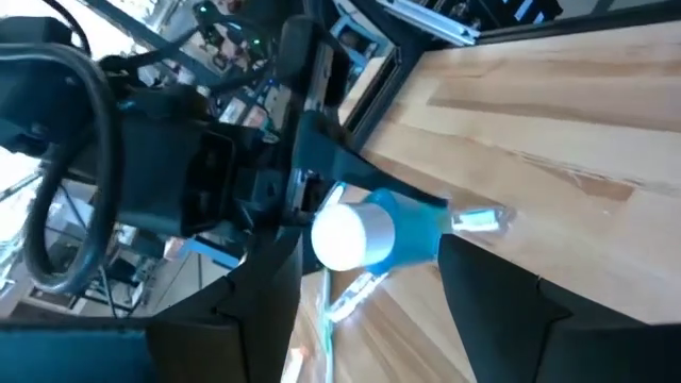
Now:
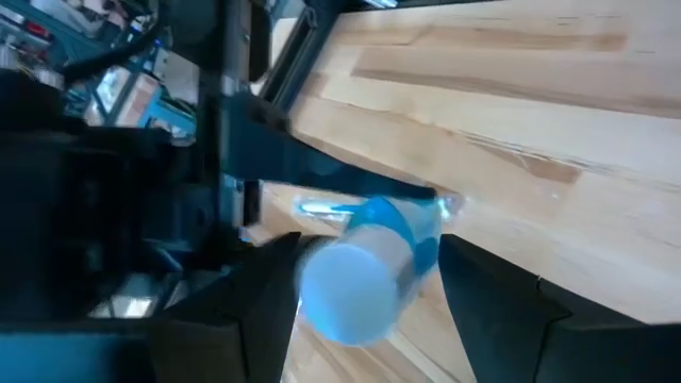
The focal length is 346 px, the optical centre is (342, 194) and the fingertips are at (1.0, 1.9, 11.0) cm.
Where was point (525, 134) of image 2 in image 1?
[582, 155]
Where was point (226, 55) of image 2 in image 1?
[310, 85]
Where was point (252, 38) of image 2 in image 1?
[331, 74]
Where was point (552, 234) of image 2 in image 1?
[601, 248]
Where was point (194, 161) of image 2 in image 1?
[275, 153]
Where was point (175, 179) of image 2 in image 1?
[260, 162]
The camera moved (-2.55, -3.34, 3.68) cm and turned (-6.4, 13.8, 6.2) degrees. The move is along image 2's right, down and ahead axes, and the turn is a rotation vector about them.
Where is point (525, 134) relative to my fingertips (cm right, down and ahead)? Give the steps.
In image 1: (582, 155)
Lens distortion: small
Without the rotation = (582, 155) rotated by (6.4, -13.8, -6.2) degrees = (471, 103)
Shift in x = 471 − 525 = -54 px
Pixels from centre = 471 − 342 = 129 px
Depth = (focal length × move right − pixels from centre × move ahead) / shift = (346 × (-2.55) − 129 × 3.68) / (-54) = (-882.3 − 474.72) / (-54) = -1357.02 / (-54) = 25.1 cm
Right of the camera = (x − centre x) × depth / focal length = (525 − 342) × 25.1 / 346 = 13.3 cm
Down from the camera = (y − centre y) × depth / focal length = (134 − 194) × 25.1 / 346 = -4.4 cm
From the fingertips = (right, down, depth) − fingertips = (13.3, -4.4, 25.1) − (1.0, 1.9, 11.0) = (12.3, -6.3, 14.1) cm
Between the fingers? no
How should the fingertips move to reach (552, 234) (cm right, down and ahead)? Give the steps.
In image 1: (601, 248)
Lens distortion: small
Without the rotation = (601, 248) rotated by (6.4, -13.8, -6.2) degrees = (490, 184)
Shift in x = 490 − 552 = -62 px
Pixels from centre = 490 − 342 = 148 px
Depth = (focal length × move right − pixels from centre × move ahead) / shift = (346 × (-2.55) − 148 × 3.68) / (-62) = (-882.3 − 544.64) / (-62) = -1426.94 / (-62) = 23.0 cm
Right of the camera ≈ 14.1 cm
Down from the camera ≈ 2.7 cm
From the fingertips = (right, down, depth) − fingertips = (14.1, 2.7, 23.0) − (1.0, 1.9, 11.0) = (13.1, 0.8, 12.0) cm
Between the fingers? no
